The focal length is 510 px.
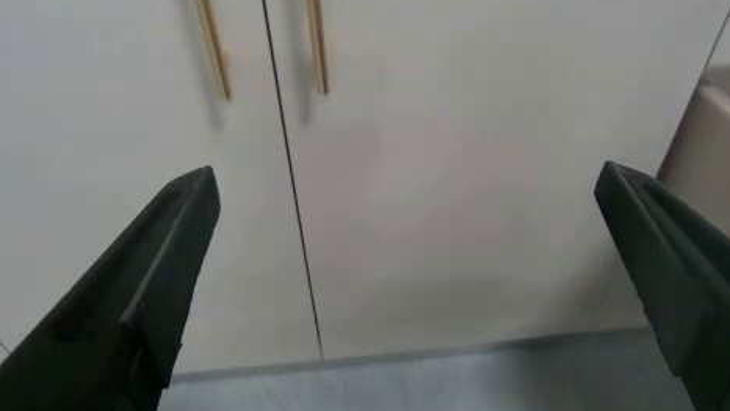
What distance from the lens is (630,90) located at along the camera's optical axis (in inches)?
18.99

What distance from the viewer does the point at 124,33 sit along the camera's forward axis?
1.257 ft

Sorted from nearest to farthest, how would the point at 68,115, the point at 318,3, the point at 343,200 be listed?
the point at 318,3
the point at 68,115
the point at 343,200

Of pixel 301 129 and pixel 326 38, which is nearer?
pixel 326 38

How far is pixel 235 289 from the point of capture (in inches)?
23.70

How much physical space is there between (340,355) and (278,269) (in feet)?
0.692

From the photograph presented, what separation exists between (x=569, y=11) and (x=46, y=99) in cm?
43.2

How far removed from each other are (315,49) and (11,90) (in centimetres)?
24.1

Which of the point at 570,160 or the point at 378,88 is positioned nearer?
the point at 378,88

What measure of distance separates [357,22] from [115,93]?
0.204 meters

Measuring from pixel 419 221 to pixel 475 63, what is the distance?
0.190 m

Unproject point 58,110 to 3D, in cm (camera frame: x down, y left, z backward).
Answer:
(-7.7, 24.9, -41.6)

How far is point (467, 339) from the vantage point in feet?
2.424

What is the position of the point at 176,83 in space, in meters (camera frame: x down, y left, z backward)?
(-0.099, 0.153, -0.417)

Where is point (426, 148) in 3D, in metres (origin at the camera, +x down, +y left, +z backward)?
(-0.056, -0.060, -0.497)

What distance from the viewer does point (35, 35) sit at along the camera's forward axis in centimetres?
37.4

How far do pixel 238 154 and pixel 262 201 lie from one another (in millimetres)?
62

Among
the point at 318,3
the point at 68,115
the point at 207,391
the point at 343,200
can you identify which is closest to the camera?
the point at 318,3

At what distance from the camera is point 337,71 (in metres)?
0.430

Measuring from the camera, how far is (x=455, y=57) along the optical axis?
43.4 cm

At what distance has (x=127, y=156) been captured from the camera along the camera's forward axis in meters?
0.456

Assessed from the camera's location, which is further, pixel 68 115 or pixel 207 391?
pixel 207 391

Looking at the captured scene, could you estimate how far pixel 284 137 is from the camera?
468mm
